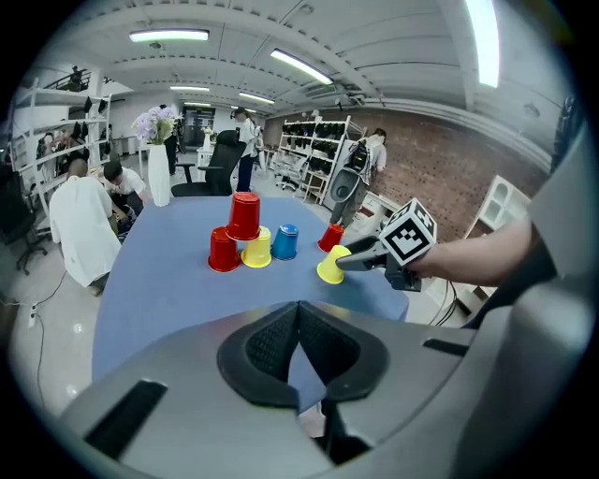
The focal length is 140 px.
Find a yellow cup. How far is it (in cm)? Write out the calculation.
Position in the image: (328, 269)
Edge pixels: (327, 282), (338, 245)
Size in pixels = √((338 − 327)² + (282 − 245)²) = 39 px
Physical size ≈ 9.4 cm
Distance = focal length × physical size / size in pixels = 140 × 9.4 / 39 = 33.7 cm
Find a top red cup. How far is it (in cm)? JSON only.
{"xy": [333, 233], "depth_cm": 41.5}
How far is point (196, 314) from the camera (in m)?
0.186
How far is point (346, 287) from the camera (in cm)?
33.3
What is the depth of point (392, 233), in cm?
19.3
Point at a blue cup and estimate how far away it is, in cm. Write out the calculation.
Position in the image: (284, 250)
Edge pixels: (283, 260), (286, 223)
Size in pixels = √((286 − 283)² + (260 − 223)²) = 37 px
Physical size ≈ 9.3 cm
Distance = focal length × physical size / size in pixels = 140 × 9.3 / 37 = 35.2 cm
